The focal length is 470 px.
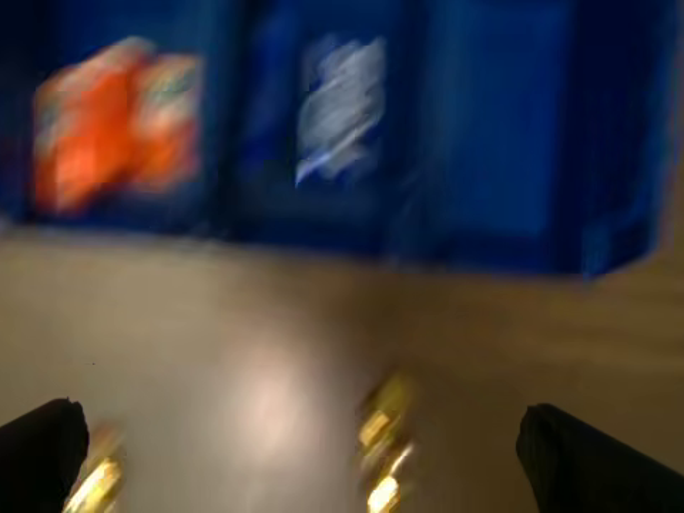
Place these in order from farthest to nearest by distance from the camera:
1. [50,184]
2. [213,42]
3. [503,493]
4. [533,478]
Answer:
[503,493], [213,42], [50,184], [533,478]

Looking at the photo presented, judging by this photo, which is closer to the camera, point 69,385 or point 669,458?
point 69,385

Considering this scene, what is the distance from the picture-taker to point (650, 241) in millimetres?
216

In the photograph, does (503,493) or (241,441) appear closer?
(241,441)

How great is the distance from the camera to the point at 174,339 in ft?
0.858

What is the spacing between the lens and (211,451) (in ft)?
0.873

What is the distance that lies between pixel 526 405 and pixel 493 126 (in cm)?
16.7

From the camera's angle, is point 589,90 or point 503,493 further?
point 503,493

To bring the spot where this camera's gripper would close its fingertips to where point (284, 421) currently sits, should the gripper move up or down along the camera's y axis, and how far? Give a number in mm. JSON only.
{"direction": "down", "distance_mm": 65}

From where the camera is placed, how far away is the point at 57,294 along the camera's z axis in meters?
0.253

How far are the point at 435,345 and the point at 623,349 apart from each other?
0.384 ft

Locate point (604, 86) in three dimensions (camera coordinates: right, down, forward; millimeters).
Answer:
(132, -86, 246)

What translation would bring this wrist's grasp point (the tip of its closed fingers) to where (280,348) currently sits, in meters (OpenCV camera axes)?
(-0.029, 0.022, 0.171)

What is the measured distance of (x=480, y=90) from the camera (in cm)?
27.4

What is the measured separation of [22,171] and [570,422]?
9.29 inches

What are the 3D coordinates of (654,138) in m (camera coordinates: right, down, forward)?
(0.136, -0.051, 0.214)

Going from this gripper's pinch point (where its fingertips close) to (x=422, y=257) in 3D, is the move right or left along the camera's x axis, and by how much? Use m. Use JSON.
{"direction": "right", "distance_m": 0.051}

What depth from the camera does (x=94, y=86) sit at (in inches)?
8.89

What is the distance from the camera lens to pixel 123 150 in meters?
0.230

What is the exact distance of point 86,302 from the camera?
10.03 inches

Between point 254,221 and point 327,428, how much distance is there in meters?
0.128

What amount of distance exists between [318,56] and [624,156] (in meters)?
0.162

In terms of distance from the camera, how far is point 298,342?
271 millimetres

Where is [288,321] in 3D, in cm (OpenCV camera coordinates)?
(-3.1, 3.8, 27.0)

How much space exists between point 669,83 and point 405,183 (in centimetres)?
12.3

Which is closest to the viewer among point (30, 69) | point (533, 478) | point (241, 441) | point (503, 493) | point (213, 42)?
point (533, 478)

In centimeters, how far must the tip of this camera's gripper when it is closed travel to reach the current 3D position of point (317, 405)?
18.3
